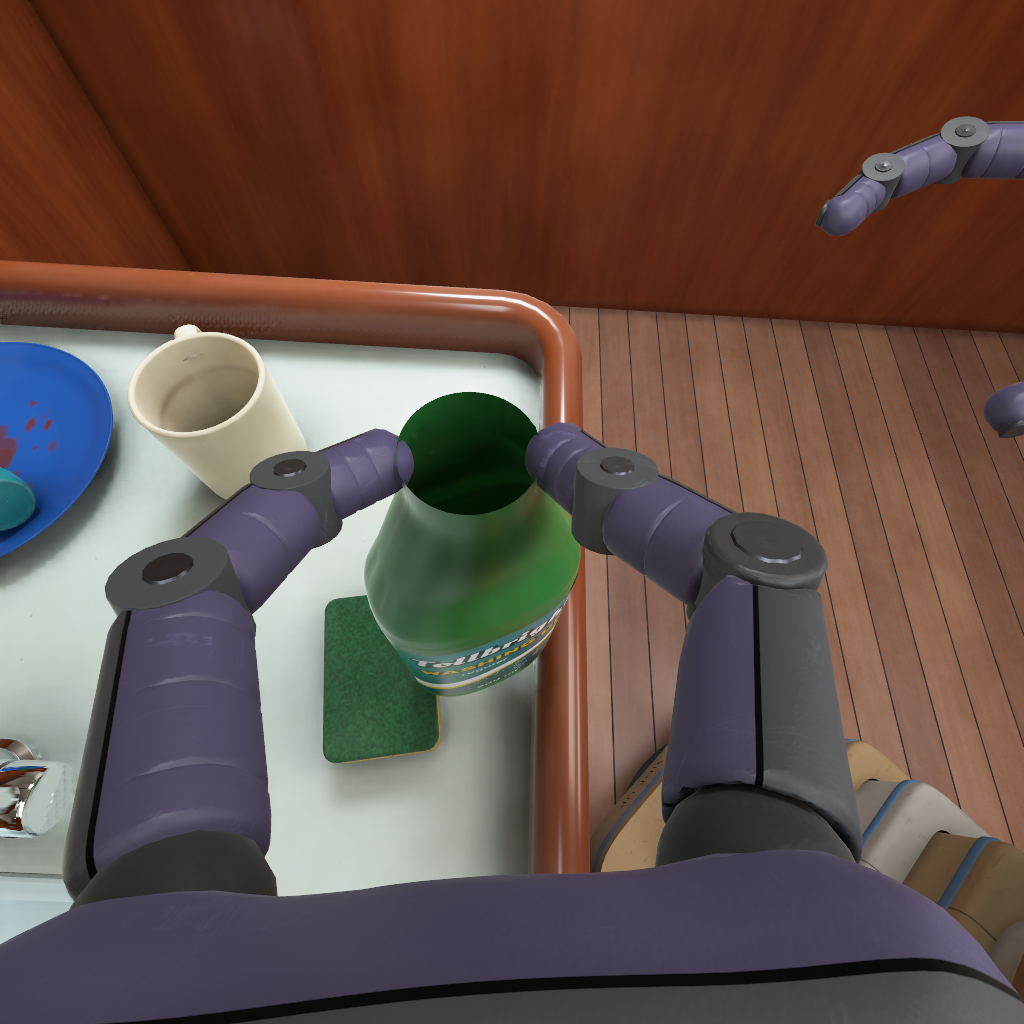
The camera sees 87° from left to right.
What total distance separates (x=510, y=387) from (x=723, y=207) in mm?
1277

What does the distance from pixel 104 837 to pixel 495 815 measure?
0.305 m

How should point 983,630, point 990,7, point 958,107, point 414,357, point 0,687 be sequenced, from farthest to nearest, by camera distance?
point 983,630, point 958,107, point 990,7, point 414,357, point 0,687

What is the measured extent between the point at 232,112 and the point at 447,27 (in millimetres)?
537

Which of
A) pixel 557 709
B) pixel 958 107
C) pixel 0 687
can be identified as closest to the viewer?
pixel 557 709

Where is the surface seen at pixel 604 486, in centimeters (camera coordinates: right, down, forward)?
(1.8, -0.5, 10.7)

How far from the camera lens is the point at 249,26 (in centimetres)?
108.1

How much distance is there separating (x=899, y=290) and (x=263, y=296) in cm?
184.9

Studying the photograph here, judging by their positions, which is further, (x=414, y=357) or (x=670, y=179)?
(x=670, y=179)

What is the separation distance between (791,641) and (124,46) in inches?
65.80

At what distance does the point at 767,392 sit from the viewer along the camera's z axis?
1.590 meters

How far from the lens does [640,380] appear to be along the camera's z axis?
1592mm

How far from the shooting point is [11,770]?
26.5cm

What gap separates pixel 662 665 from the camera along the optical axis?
124.4 centimetres

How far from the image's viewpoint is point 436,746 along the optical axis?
31.8 cm

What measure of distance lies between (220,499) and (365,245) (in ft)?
4.513

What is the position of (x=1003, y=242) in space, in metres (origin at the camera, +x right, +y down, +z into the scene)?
(1.316, -0.722, 1.440)

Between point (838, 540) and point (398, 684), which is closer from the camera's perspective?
point (398, 684)

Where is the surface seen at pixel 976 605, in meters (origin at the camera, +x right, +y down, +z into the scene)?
(1.152, 0.232, 1.333)

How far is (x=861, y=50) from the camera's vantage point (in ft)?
3.524

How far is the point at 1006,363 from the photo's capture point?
1672mm

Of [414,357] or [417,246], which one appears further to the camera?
[417,246]

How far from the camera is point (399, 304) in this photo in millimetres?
426
